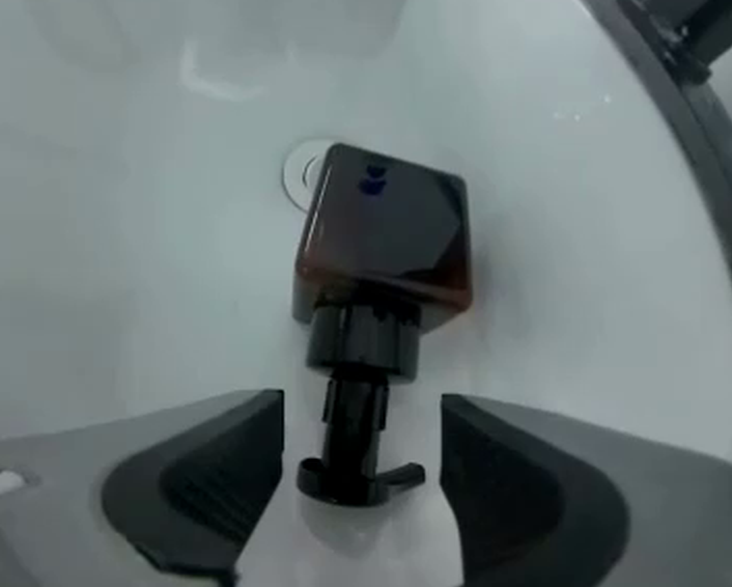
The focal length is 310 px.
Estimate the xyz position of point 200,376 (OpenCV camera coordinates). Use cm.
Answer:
(-7.9, 4.2, 14.2)

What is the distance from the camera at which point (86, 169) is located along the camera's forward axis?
0.15 metres

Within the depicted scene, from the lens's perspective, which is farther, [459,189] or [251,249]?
[251,249]

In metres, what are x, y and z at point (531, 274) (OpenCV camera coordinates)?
(0.076, -0.007, 0.134)

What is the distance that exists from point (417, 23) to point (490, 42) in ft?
0.26

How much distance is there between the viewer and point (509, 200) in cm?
14.2

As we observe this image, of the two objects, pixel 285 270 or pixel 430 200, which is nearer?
pixel 430 200

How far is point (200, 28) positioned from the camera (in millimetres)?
155

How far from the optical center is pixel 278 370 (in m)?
0.14

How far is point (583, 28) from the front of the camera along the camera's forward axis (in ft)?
0.30

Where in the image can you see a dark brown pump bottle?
(384, 233)

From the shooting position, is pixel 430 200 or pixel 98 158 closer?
pixel 430 200

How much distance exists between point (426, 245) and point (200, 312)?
117mm

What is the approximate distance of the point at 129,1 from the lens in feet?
0.40

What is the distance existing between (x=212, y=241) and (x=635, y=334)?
0.20 m

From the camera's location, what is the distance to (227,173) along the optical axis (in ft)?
0.57

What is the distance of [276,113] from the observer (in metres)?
0.19

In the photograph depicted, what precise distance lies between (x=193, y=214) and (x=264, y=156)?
0.06m
